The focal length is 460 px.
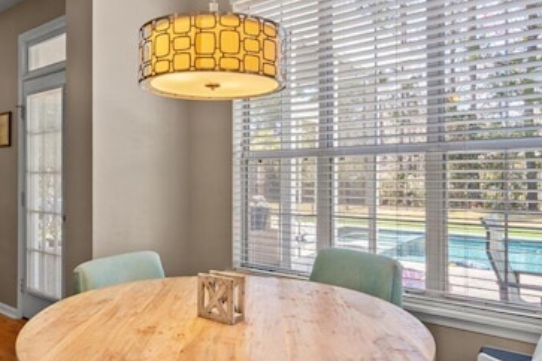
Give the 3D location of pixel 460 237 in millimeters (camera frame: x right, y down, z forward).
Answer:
(870, 267, 2252)

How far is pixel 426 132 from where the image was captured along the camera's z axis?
232cm

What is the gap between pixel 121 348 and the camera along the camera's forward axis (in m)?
1.23

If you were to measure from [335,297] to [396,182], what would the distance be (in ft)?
2.70

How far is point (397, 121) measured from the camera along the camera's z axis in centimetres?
240

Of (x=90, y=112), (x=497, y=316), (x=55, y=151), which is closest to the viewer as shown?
(x=497, y=316)

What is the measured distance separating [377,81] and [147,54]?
4.36 feet

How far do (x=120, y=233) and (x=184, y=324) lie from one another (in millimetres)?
1406

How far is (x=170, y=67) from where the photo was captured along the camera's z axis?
147cm

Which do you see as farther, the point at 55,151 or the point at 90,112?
the point at 55,151

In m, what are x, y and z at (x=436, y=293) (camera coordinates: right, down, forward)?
(0.78, 0.54, 2.31)

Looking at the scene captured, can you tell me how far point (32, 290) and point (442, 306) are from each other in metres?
3.18

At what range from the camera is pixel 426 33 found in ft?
7.60

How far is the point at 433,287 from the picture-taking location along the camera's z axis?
7.62 ft

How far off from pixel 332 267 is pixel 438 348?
0.63 meters

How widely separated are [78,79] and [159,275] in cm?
127

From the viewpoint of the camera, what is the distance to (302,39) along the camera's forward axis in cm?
271

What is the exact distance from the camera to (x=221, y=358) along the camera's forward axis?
1197 millimetres

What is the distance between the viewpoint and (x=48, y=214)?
3588mm

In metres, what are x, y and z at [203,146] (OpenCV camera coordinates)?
(-0.47, -0.23, 3.16)

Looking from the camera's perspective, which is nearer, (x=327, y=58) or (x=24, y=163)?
(x=327, y=58)

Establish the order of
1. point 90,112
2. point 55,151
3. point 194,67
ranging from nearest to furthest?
point 194,67 → point 90,112 → point 55,151

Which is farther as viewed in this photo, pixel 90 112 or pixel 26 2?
pixel 26 2
